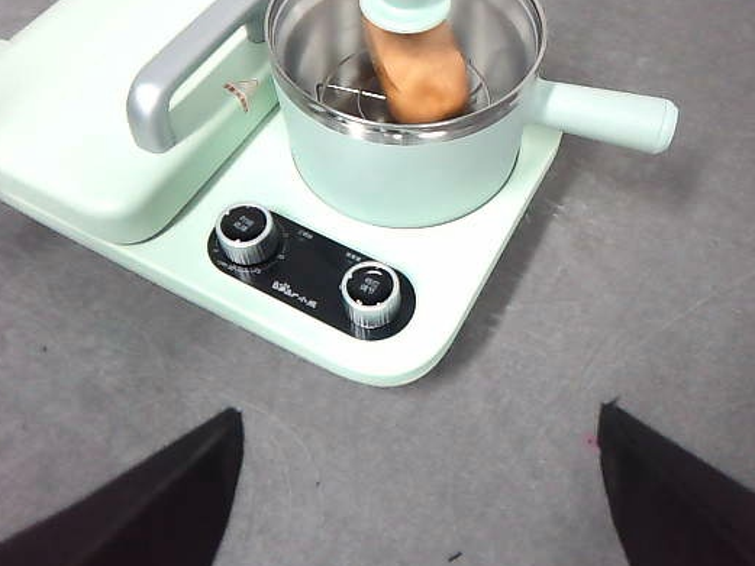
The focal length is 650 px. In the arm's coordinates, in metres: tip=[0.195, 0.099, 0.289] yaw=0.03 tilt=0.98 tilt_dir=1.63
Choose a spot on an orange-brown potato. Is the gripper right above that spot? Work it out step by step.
Orange-brown potato: pixel (422, 64)
Where the gripper would land: below the picture
Gap right in the picture: about -0.005 m
Gap up in the picture: about 0.256 m
Picture right, in the arm's axes = (cos(yaw), sin(yaw)) = (cos(0.03), sin(0.03)) = (1.000, 0.030)
Picture up, in the arm's axes = (-sin(yaw), cos(yaw)) = (-0.030, 1.000)
Move = gap right * picture right + gap up * picture up = -0.005 * (1.000, 0.030) + 0.256 * (-0.030, 1.000) = (-0.013, 0.256) m
Goal = tip + move = (0.195, 0.099) + (-0.013, 0.256) = (0.182, 0.355) m
Length of the move = sqrt((-0.013)^2 + 0.256^2) = 0.256 m
Lined up (within 0.02 m)? 0.256 >= 0.02, so no
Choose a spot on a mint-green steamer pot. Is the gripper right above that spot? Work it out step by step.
Mint-green steamer pot: pixel (399, 175)
Where the gripper would land: below the picture
Gap right in the picture: about -0.018 m
Gap up in the picture: about 0.203 m
Picture right, in the arm's axes = (cos(yaw), sin(yaw)) = (cos(0.03), sin(0.03)) = (1.000, 0.030)
Picture up, in the arm's axes = (-sin(yaw), cos(yaw)) = (-0.030, 1.000)
Move = gap right * picture right + gap up * picture up = -0.018 * (1.000, 0.030) + 0.203 * (-0.030, 1.000) = (-0.024, 0.202) m
Goal = tip + move = (0.195, 0.099) + (-0.024, 0.202) = (0.171, 0.301) m
Length of the move = sqrt((-0.024)^2 + 0.202^2) = 0.203 m
Lined up (within 0.02 m)? 0.203 >= 0.02, so no
